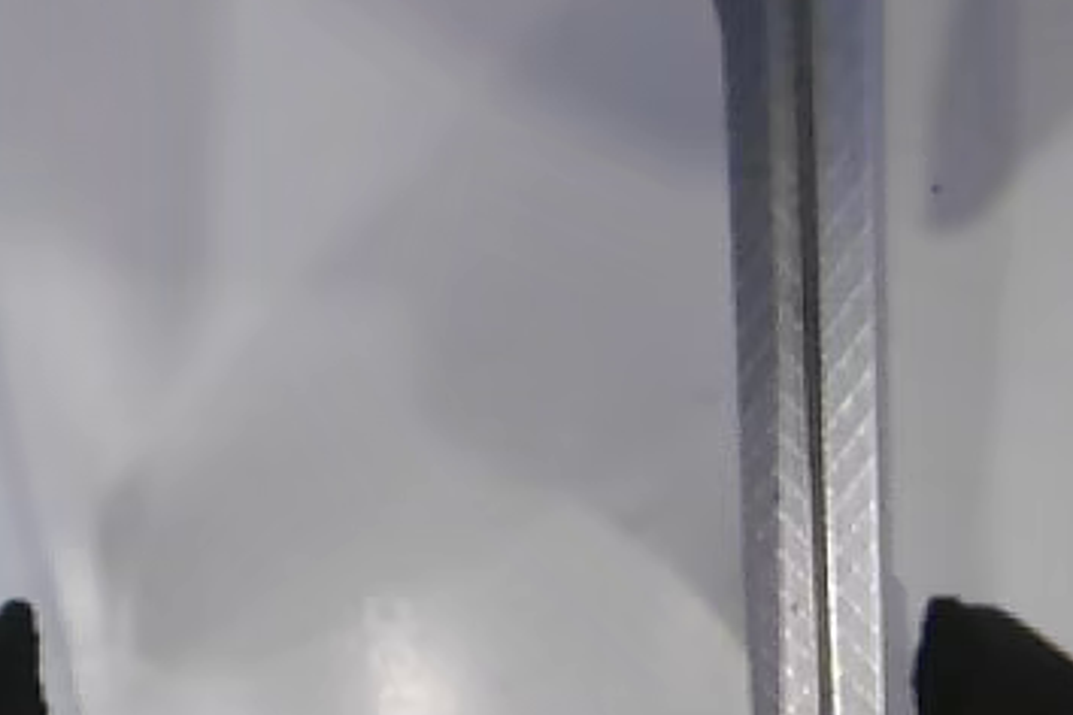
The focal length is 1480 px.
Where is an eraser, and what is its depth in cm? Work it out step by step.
Pixel: (389, 513)
Edge pixels: (48, 531), (735, 497)
Size in pixels = √((735 − 48)² + (531 − 497)²) = 688 px
Physical size ≈ 6.1 cm
Depth = focal length × physical size / size in pixels = 1480 × 6.1 / 688 = 13.1 cm
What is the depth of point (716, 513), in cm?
12.7
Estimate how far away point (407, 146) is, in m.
0.12
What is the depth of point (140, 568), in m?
0.13
